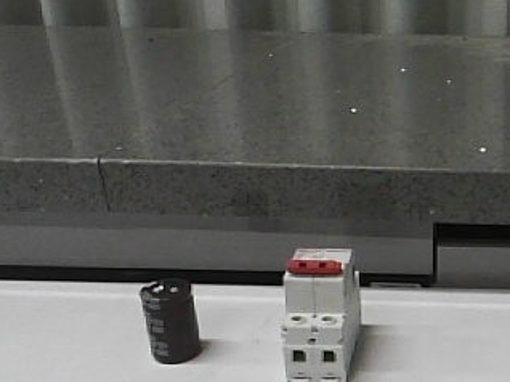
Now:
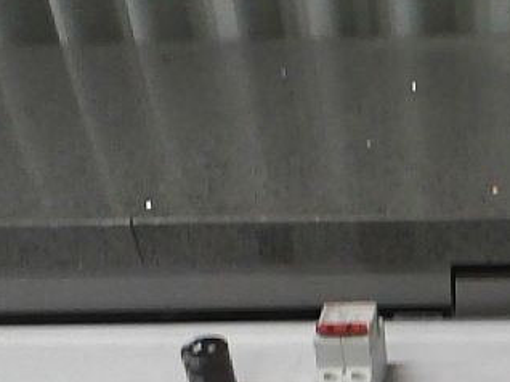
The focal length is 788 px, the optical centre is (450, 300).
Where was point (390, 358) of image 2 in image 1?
[365, 319]
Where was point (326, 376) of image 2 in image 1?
[294, 319]
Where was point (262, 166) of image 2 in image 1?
[240, 123]
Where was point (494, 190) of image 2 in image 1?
[481, 149]
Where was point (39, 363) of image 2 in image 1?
out of view
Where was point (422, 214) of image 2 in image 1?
[405, 167]
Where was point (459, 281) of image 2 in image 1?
[441, 248]
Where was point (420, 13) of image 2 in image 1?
[412, 13]
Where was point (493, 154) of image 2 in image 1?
[480, 123]
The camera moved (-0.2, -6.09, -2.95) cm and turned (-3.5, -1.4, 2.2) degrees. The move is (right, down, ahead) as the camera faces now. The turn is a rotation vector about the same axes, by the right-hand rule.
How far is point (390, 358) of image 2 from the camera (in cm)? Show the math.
Same point in image 1: (365, 319)
Lens distortion: small
Without the rotation = (365, 319) rotated by (3.5, 1.4, -2.2) degrees = (384, 274)
Parallax in y = 274 - 358 = -84 px
Pixels from centre = 274 - 300 = -26 px
Depth = (focal length * move down - pixels from centre * move ahead) / parallax = (788 * (-6.09) - (-26) * (-2.95)) / (-84) = (-4798.92 - 76.7) / (-84) = -4875.62 / (-84) = 58.0 cm
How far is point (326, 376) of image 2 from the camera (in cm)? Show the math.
Same point in image 1: (294, 319)
Lens distortion: small
Without the rotation = (294, 319) rotated by (3.5, 1.4, -2.2) degrees = (314, 276)
Parallax in y = 276 - 376 = -100 px
Pixels from centre = 276 - 300 = -24 px
Depth = (focal length * move down - pixels from centre * move ahead) / parallax = (788 * (-6.09) - (-24) * (-2.95)) / (-100) = (-4798.92 - 70.8) / (-100) = -4869.72 / (-100) = 48.7 cm
